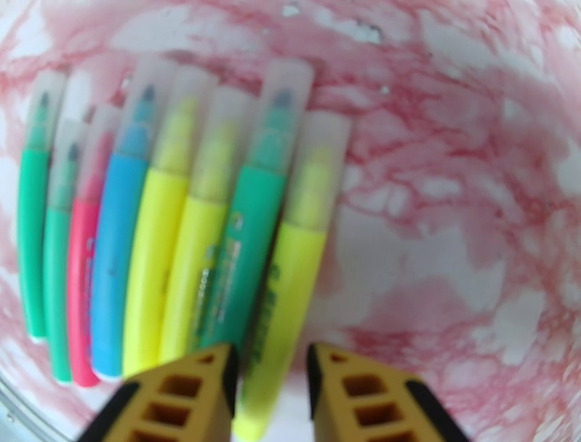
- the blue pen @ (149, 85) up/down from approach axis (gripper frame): up by 8.0 cm
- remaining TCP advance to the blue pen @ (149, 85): 5.3 cm
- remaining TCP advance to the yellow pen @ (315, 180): 3.1 cm
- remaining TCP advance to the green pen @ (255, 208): 2.5 cm
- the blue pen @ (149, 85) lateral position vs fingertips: left by 4.9 cm
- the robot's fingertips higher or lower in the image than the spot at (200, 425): higher
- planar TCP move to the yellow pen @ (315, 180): right by 1.0 cm, up by 5.0 cm
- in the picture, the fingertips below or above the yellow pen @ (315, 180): below
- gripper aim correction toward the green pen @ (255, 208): left by 0.8 cm, up by 4.3 cm
